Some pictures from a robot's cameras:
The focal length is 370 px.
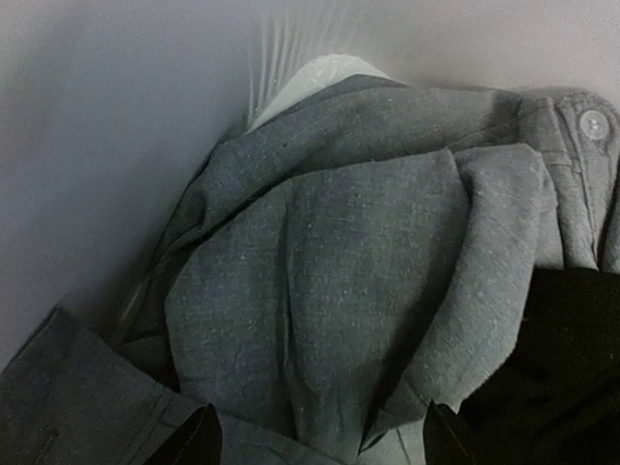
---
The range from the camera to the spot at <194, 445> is 3 inches.
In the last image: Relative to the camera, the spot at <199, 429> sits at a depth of 3 inches.
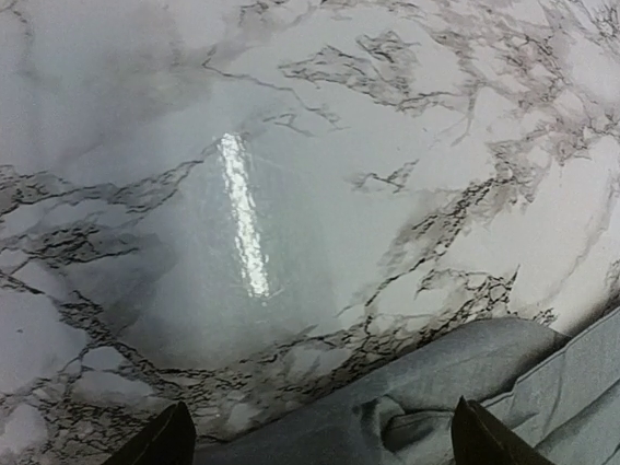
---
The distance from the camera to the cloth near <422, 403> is 6 inches.
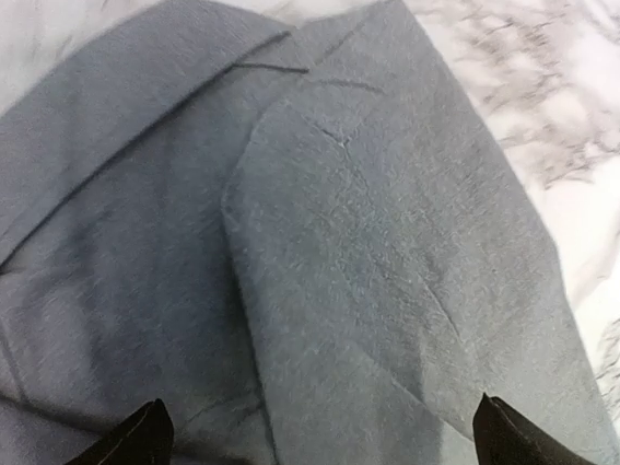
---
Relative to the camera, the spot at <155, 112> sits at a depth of 5 inches.
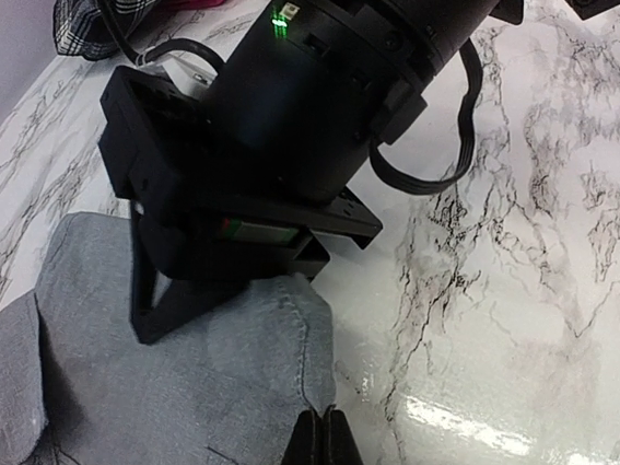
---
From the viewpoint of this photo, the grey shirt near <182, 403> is 6 inches away.
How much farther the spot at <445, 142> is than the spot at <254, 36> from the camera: 4 inches.
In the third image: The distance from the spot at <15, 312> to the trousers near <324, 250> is 5 inches.
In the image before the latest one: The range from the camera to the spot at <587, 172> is 6 inches.
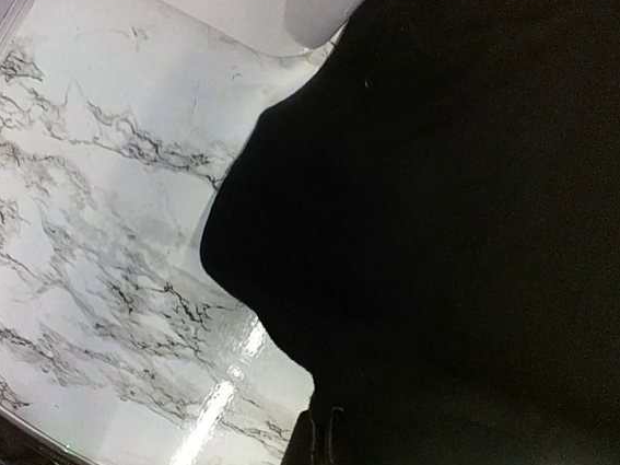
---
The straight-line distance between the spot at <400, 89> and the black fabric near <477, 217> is 3 inches.
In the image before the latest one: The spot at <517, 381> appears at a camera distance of 5 inches.
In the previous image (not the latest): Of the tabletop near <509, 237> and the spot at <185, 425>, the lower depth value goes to the spot at <185, 425>.
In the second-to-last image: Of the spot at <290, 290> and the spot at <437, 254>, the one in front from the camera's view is the spot at <290, 290>.
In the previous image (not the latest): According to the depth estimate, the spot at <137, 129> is 3 inches from the camera.
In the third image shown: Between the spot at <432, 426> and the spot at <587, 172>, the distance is 6 inches.
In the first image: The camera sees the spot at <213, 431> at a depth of 3 inches.
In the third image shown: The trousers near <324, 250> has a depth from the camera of 5 inches.
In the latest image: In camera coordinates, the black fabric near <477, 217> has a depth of 8 inches.
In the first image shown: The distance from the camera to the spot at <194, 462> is 3 inches.
